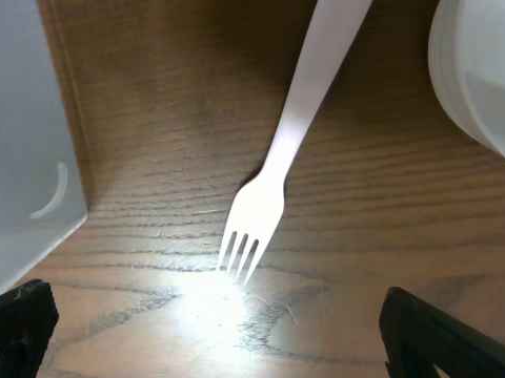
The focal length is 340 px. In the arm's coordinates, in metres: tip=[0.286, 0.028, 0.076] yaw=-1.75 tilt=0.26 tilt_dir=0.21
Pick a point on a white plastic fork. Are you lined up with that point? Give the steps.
White plastic fork: pixel (256, 210)
Where the gripper would land: (229, 222)
Gap right in the picture: about 0.014 m
Gap up in the picture: about 0.008 m
Picture right, in the arm's axes = (cos(yaw), sin(yaw)) = (cos(-1.75), sin(-1.75)) = (-0.178, -0.984)
Picture up, in the arm's axes = (-sin(yaw), cos(yaw)) = (0.984, -0.178)
Move = gap right * picture right + gap up * picture up = 0.014 * (-0.178, -0.984) + 0.008 * (0.984, -0.178) = (0.005, -0.015) m
Goal = tip + move = (0.286, 0.028) + (0.005, -0.015) = (0.291, 0.013) m
Length of the move = sqrt(0.005^2 + (-0.015)^2) = 0.016 m
Lined up (within 0.02 m)? 0.016 < 0.02, so yes
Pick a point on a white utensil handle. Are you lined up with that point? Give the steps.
White utensil handle: pixel (338, 16)
Where the gripper would land: (229, 222)
Gap right in the picture: about 0.047 m
Gap up in the picture: about 0.099 m
Picture right, in the arm's axes = (cos(yaw), sin(yaw)) = (cos(-1.75), sin(-1.75)) = (-0.178, -0.984)
Picture up, in the arm's axes = (-sin(yaw), cos(yaw)) = (0.984, -0.178)
Move = gap right * picture right + gap up * picture up = 0.047 * (-0.178, -0.984) + 0.099 * (0.984, -0.178) = (0.089, -0.064) m
Goal = tip + move = (0.286, 0.028) + (0.089, -0.064) = (0.375, -0.036) m
Length of the move = sqrt(0.089^2 + (-0.064)^2) = 0.110 m
Lined up (within 0.02 m)? 0.110 >= 0.02, so no
